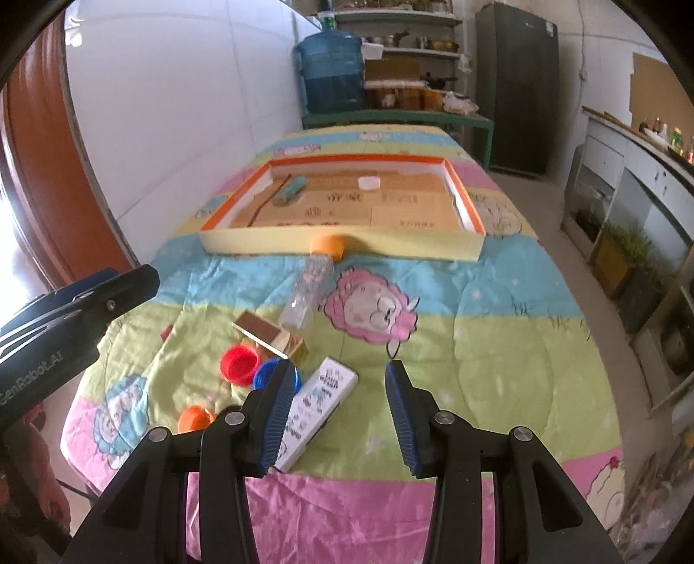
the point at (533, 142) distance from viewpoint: 1451 millimetres.
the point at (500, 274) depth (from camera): 226 millimetres.
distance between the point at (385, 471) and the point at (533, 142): 2396 millimetres.
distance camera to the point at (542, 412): 134 millimetres.
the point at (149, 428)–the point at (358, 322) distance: 188 millimetres.
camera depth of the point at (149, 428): 148 millimetres.
